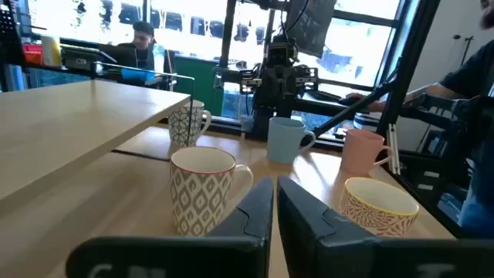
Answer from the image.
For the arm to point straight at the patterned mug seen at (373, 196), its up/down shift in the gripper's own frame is 12.2 cm down.
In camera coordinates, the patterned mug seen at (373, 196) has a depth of 32.3 cm.
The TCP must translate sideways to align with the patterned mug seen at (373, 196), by 15.0 cm right.
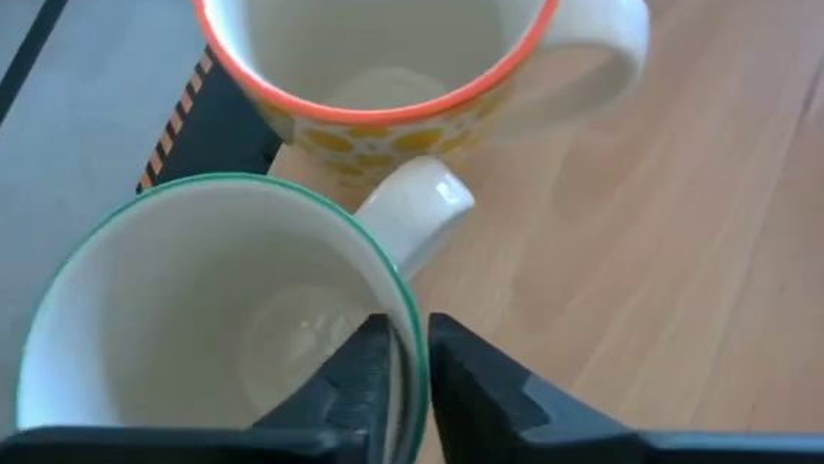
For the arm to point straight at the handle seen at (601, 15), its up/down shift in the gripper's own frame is 6.9 cm up.
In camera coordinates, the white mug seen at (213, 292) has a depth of 13.0 cm.
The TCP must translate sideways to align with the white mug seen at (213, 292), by 5.1 cm left.
